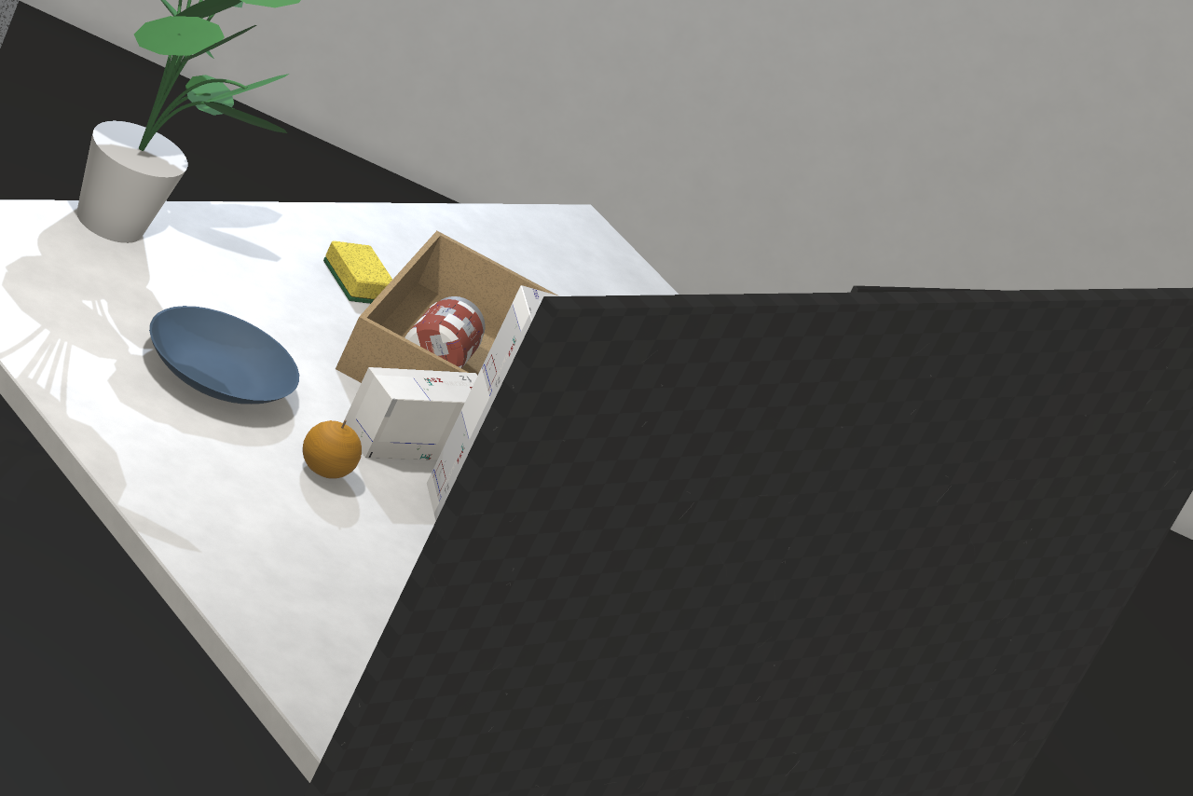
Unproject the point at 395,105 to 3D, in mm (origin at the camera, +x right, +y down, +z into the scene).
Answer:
(-358, -521, 7046)

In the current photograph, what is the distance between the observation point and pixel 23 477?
5.763 meters

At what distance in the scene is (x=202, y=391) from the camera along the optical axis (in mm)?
4392

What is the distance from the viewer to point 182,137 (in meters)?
6.876

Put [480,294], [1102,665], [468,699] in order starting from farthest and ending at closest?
[1102,665]
[480,294]
[468,699]

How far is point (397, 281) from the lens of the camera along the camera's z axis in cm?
467.4

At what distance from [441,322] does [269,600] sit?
0.607 metres

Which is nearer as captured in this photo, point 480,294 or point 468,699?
point 468,699

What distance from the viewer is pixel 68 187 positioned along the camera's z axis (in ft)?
21.502

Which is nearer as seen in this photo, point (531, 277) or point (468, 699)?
point (468, 699)

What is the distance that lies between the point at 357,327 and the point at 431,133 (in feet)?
8.276

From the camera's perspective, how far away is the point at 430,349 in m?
4.631

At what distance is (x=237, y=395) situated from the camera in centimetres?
444.4

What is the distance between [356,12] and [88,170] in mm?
2411

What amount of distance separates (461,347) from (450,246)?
236mm

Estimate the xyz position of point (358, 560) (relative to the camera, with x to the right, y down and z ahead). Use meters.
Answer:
(-0.257, 0.176, 4.265)

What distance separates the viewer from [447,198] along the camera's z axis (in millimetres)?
7108
